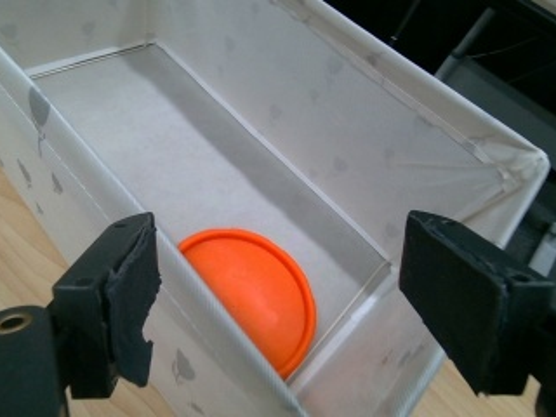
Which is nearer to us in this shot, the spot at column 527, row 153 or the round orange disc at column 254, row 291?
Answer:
the spot at column 527, row 153
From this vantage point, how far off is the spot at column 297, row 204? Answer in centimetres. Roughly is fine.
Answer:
44 centimetres
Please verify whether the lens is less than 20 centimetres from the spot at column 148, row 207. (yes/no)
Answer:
no
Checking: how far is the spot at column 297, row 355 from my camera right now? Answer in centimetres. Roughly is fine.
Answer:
32 centimetres
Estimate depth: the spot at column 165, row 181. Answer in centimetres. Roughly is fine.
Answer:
41 centimetres
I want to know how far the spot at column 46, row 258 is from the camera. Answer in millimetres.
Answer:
320 millimetres
